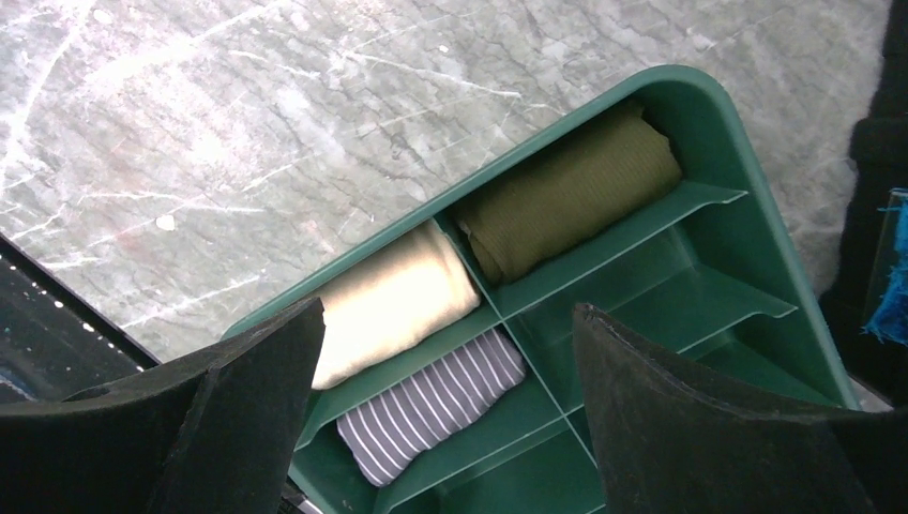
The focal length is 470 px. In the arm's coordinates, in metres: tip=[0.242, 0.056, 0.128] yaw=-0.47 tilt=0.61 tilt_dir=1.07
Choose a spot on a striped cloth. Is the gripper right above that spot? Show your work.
Striped cloth: pixel (439, 401)
Going straight down, the gripper lands at: (447, 257)
Offset right in the picture ≈ -0.004 m
Offset up in the picture ≈ -0.077 m
Picture right, in the arm's axes = (cos(yaw), sin(yaw)) = (cos(-0.47), sin(-0.47)) = (0.892, -0.453)
Picture up, in the arm's axes = (-sin(yaw), cos(yaw)) = (0.453, 0.892)
Move = offset right × picture right + offset up × picture up = -0.004 × (0.892, -0.453) + (-0.077) × (0.453, 0.892) = (-0.038, -0.067) m
Goal = tip + move = (0.242, 0.056) + (-0.038, -0.067) = (0.204, -0.011) m
Distance to move = √((-0.038)² + (-0.067)²) = 0.077 m
Lined up (within 0.02 m)? 0.077 ≥ 0.02, so no
